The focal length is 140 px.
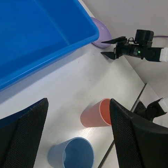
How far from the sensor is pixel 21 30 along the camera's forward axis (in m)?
0.500

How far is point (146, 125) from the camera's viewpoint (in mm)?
79

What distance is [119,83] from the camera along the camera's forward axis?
717 mm

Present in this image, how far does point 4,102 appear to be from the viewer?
15.00 inches

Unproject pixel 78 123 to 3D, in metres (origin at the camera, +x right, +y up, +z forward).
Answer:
(-0.021, -0.143, 0.488)

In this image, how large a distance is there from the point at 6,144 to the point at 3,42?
1.521 ft

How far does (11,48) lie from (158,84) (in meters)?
0.804

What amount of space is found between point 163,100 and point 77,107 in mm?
355

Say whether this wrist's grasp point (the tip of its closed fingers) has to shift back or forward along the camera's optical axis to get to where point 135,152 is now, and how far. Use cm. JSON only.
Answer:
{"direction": "back", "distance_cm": 7.2}

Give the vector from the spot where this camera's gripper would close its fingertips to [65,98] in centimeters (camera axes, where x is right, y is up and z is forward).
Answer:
(-6.1, -3.6, 34.9)

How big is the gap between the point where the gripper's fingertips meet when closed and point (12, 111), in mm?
311

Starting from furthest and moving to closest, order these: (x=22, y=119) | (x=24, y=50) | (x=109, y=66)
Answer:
(x=109, y=66)
(x=24, y=50)
(x=22, y=119)

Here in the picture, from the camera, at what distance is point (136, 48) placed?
0.611 metres

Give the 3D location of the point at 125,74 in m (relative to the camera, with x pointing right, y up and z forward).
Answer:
(0.233, 0.054, 0.780)

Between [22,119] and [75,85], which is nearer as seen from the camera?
[22,119]

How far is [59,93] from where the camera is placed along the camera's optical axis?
1.615 feet

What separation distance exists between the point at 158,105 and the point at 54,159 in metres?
0.464

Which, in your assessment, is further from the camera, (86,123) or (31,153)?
(86,123)

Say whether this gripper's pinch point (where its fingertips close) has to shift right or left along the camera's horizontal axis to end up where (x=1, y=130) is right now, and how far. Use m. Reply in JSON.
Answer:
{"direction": "left", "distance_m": 0.034}

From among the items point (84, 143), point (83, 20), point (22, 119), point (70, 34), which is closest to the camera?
point (22, 119)

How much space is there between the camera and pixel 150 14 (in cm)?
69.1

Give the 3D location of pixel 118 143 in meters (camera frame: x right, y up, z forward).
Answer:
(0.028, -0.050, 0.114)

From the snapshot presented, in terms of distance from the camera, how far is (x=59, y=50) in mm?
379

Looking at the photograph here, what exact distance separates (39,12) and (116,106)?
1.996 feet

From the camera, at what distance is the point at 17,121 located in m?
0.085

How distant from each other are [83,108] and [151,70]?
20.80 inches

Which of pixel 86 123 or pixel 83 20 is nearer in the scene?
pixel 86 123
